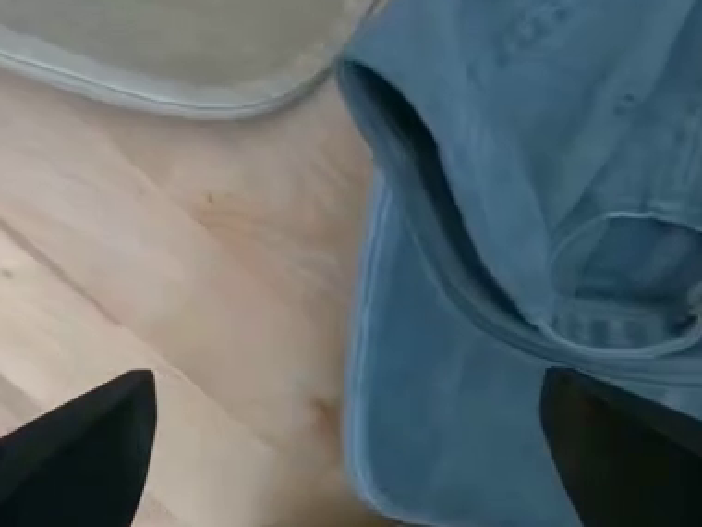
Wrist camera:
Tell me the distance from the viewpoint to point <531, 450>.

About 22.6 cm

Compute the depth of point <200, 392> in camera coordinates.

About 21.6 cm

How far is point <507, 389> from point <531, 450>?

About 2.7 cm

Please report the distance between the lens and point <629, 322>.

About 21.2 cm

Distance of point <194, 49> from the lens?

About 19.7 cm

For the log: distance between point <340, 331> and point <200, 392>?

About 5.7 cm

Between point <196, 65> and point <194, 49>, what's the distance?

About 0.5 cm

